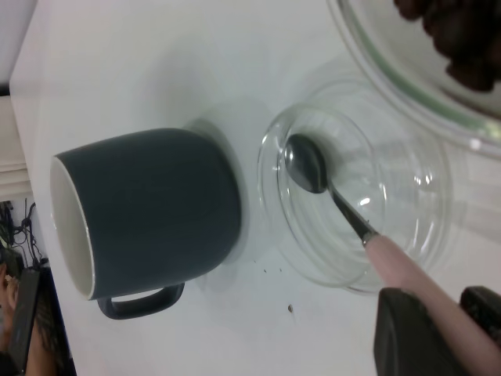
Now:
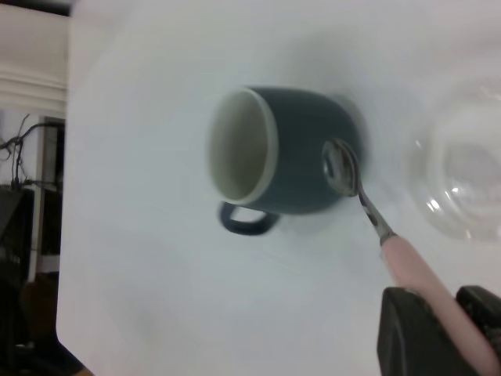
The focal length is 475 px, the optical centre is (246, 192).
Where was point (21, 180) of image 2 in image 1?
[38, 259]
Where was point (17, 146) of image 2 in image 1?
[27, 227]
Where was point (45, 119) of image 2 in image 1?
hidden
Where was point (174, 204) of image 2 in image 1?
hidden
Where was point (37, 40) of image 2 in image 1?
out of view
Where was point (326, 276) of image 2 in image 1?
[252, 340]
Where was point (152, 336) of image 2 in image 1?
out of view
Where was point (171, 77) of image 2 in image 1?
[81, 136]
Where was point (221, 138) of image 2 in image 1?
[66, 215]
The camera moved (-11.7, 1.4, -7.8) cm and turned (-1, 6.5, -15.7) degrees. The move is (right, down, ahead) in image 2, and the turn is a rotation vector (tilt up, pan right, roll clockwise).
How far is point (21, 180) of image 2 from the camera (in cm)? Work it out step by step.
Same point in image 1: (38, 259)
Lens distortion: small
With the camera's turn undone = (38, 259) rotated by (1, -6.5, 15.7) degrees = (-39, 185)
Disparity in x = -39 − 21 = -60 px
Pixels from centre = -39 − 246 = -285 px
Depth = (focal length × move right − pixels from centre × move ahead) / disparity = (475 × (-11.7) − (-285) × (-7.8)) / (-60) = (-5557.5 − 2223) / (-60) = -7780.5 / (-60) = 129.7 cm
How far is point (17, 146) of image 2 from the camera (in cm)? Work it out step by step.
Same point in image 1: (27, 227)
Lens distortion: small
With the camera's turn undone = (27, 227) rotated by (1, -6.5, 15.7) degrees = (-42, 149)
Disparity in x = -42 − 17 = -59 px
Pixels from centre = -42 − 246 = -288 px
Depth = (focal length × move right − pixels from centre × move ahead) / disparity = (475 × (-11.7) − (-288) × (-7.8)) / (-59) = (-5557.5 − 2246.4) / (-59) = -7803.9 / (-59) = 132.3 cm
